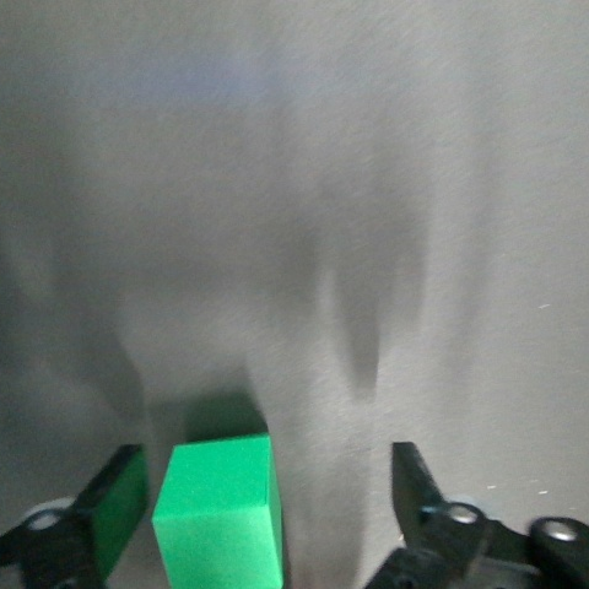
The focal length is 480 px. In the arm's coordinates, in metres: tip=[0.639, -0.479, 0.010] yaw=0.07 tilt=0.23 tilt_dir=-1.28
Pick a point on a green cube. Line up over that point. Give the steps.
Green cube: at (220, 509)
Where the gripper would land: (269, 479)
Gap right in the picture: about -0.013 m
Gap up in the picture: about 0.011 m (measured in the arm's xy plane; from this camera angle, the point appears below the landing spot)
Picture right, in the arm's axes = (cos(yaw), sin(yaw)) = (cos(0.07), sin(0.07)) = (0.998, 0.070)
Picture up, in the arm's axes = (-sin(yaw), cos(yaw)) = (-0.070, 0.998)
Move = gap right * picture right + gap up * picture up = -0.013 * (0.998, 0.070) + 0.011 * (-0.070, 0.998) = (-0.014, 0.010) m
Target = tip + move = (0.639, -0.479) + (-0.014, 0.010) = (0.625, -0.469) m
Distance to move = sqrt((-0.014)^2 + 0.010^2) = 0.017 m
Already lined up (within 0.02 m)? 0.017 < 0.02, so yes
